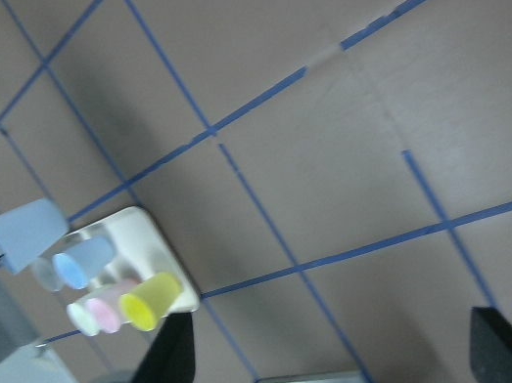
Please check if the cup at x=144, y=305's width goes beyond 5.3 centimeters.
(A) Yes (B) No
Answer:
A
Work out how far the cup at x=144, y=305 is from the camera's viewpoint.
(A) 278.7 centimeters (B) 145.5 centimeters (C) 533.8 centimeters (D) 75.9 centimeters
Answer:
D
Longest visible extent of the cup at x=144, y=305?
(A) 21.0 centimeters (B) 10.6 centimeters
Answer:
B
